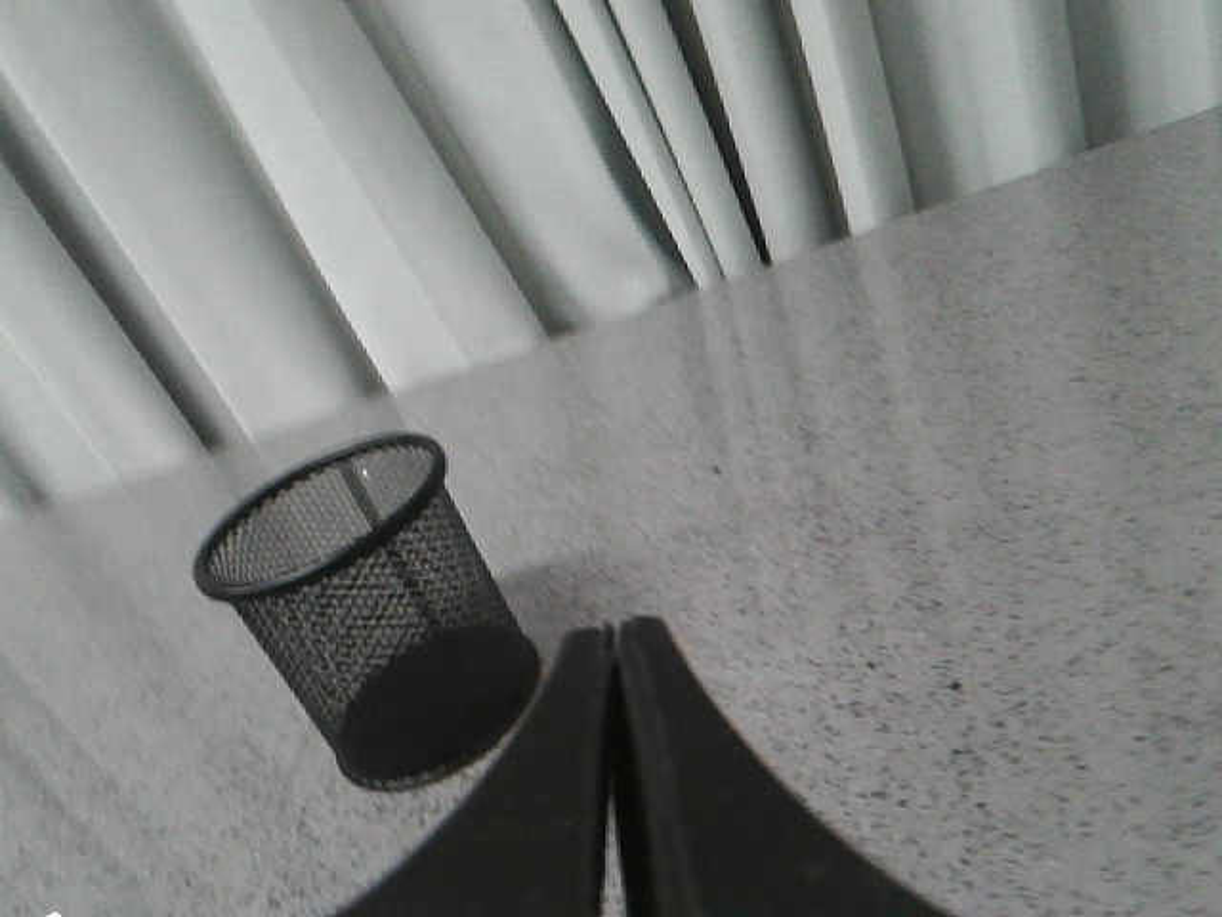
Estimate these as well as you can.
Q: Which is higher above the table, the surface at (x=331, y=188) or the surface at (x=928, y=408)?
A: the surface at (x=331, y=188)
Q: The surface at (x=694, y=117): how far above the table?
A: 11 cm
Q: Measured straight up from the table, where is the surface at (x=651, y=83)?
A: 14 cm
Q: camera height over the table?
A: 22 cm
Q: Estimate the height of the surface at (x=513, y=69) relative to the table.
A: 18 cm
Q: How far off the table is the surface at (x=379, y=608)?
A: 7 cm
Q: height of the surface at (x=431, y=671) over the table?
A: 4 cm
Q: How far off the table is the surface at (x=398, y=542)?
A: 9 cm
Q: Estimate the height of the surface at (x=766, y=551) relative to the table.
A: 0 cm
